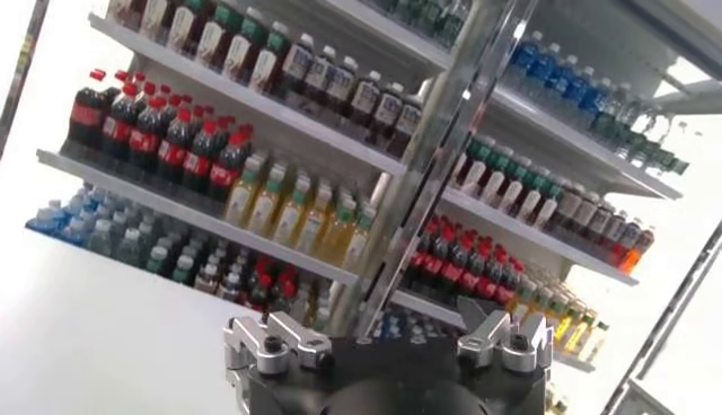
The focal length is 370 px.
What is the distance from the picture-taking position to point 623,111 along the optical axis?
124.0 centimetres

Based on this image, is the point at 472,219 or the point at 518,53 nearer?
the point at 518,53

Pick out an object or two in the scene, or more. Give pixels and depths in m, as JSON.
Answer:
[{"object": "bottle racks", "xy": [293, 147], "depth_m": 1.344}]

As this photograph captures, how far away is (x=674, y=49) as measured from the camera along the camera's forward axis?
1252mm

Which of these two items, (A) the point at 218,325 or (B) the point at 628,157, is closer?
(A) the point at 218,325

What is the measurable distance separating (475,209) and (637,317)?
0.959 metres

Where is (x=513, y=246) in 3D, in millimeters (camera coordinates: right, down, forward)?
(662, 141, 1608)

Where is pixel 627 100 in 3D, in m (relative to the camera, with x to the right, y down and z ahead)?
(0.901, -0.381, 1.245)

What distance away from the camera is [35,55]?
826mm

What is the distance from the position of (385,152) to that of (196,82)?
69.1cm

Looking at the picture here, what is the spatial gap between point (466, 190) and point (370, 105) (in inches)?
15.68

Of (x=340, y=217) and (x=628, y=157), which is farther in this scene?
(x=628, y=157)

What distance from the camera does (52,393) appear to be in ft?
0.987

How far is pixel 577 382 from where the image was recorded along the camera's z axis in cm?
154.0

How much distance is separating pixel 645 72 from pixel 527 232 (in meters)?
0.904

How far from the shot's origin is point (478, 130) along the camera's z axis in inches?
55.25

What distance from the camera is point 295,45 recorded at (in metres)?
0.999

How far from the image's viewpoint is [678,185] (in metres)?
1.393
